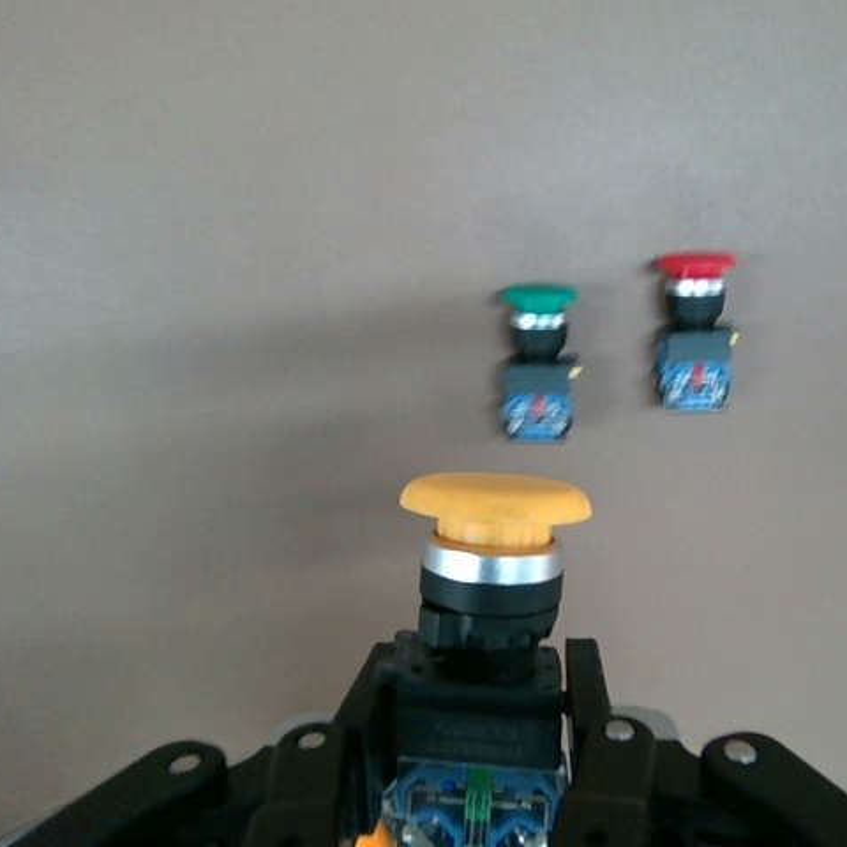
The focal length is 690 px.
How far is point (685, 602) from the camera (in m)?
0.412
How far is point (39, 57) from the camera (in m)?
0.333
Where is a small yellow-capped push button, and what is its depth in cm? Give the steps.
Position in the image: (507, 512)
Opposite edges: (400, 503), (585, 519)
Span in the image = √((585 - 400)² + (519 - 503)²) = 186 px
Physical span ≈ 3.9 cm
Depth = focal length · physical span / span in the image = 690 · 3.9 / 186 = 14.5 cm
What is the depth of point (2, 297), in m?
0.364
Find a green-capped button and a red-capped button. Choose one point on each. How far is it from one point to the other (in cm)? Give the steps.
Green-capped button: at (533, 299), depth ≈ 33.6 cm
Red-capped button: at (683, 265), depth ≈ 33.4 cm
Difference across the image ≈ 7.5 cm
Depth difference = 33.6 - 33.4 = 0.2 cm
Distance = √(difference across the image² + depth difference²) = √(7.5² + 0.2²) = 7.5 cm
